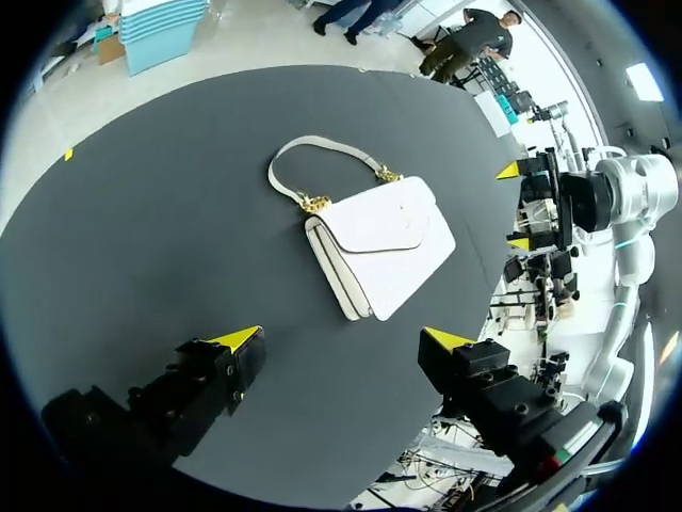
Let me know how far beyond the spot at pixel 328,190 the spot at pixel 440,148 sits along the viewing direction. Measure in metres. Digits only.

0.202

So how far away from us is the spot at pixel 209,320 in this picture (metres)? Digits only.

0.194

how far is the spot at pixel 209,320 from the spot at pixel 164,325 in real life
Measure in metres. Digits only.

0.052

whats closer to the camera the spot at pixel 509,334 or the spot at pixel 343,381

spot at pixel 343,381

